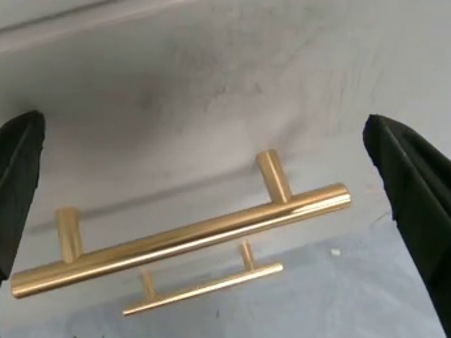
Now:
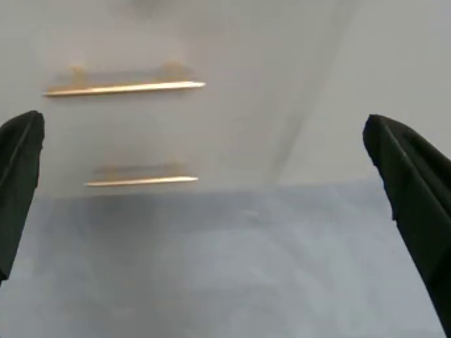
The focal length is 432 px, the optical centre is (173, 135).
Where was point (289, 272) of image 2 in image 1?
out of view
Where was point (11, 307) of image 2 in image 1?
out of view
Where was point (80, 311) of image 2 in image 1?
out of view
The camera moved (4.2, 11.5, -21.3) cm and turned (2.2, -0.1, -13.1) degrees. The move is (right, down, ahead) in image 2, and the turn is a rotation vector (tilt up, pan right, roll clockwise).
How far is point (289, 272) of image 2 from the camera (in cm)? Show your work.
In image 1: out of view, so can't triangulate
Depth ≈ 74.2 cm
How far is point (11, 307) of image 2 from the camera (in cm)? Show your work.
In image 1: out of view, so can't triangulate
Depth ≈ 73.8 cm
